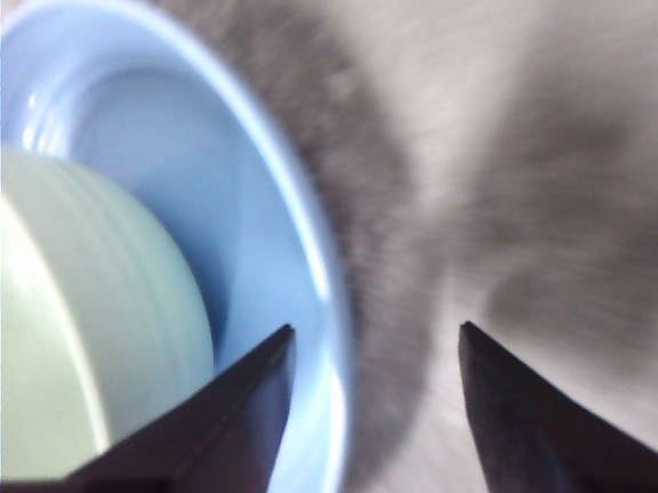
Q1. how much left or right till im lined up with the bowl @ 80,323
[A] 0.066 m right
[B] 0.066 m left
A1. B

